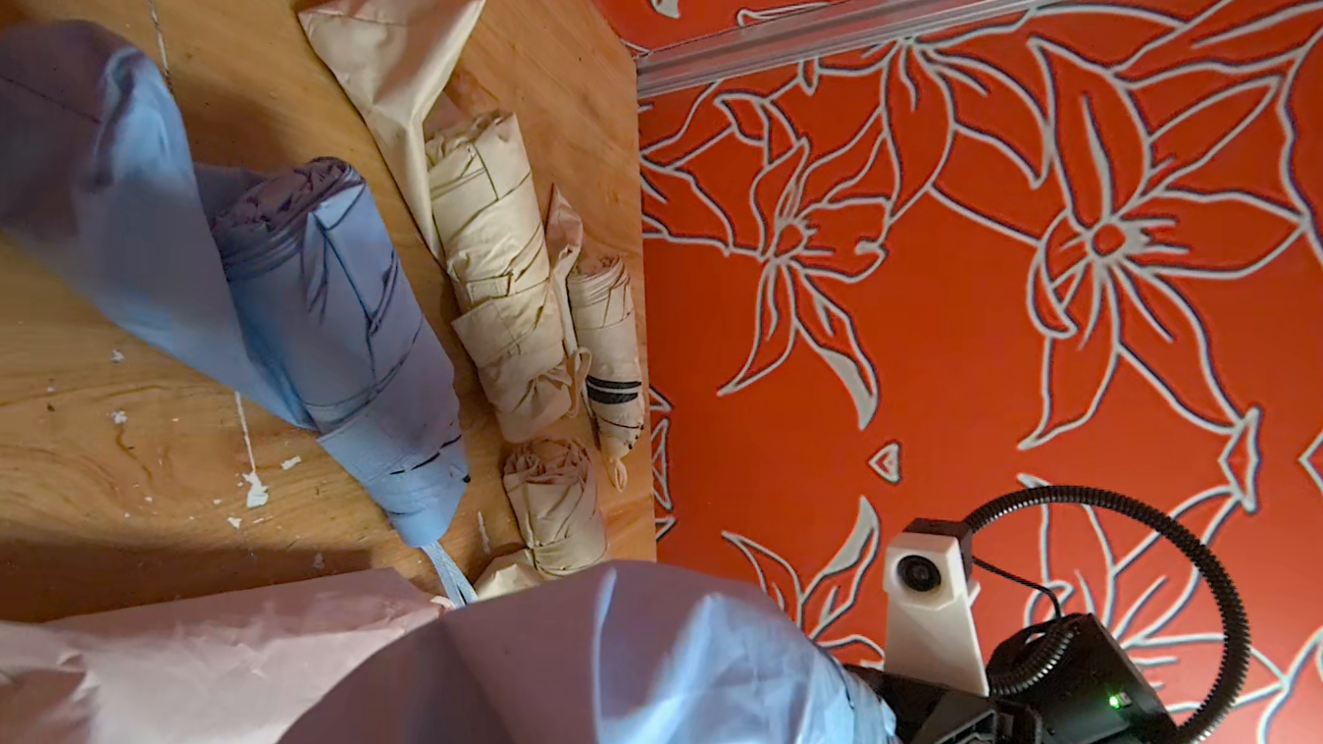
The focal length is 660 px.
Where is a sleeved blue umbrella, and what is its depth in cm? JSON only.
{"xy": [64, 95], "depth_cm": 15.8}
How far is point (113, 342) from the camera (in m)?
0.211
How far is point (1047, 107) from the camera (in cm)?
65.5
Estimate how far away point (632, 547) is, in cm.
69.3
